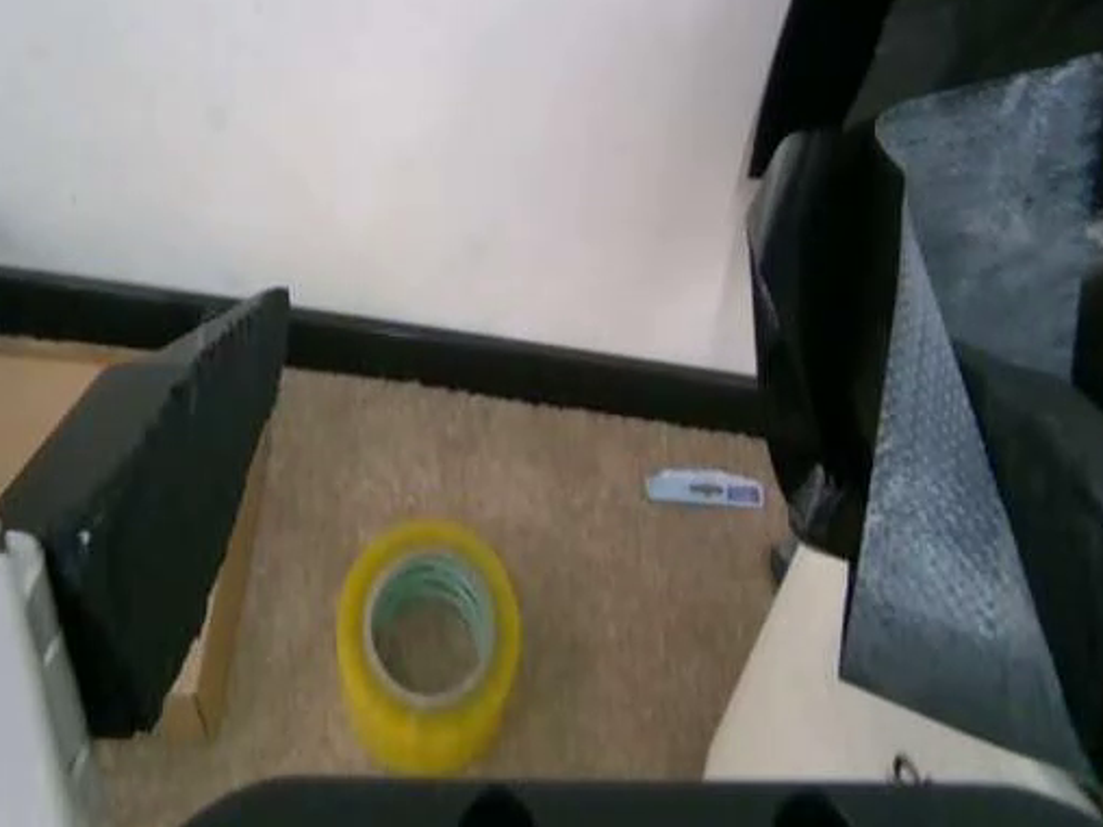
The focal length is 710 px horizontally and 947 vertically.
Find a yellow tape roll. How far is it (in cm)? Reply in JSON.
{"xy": [415, 734], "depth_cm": 43.3}
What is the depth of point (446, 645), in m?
0.504
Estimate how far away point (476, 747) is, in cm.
45.7
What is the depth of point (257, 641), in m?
0.486
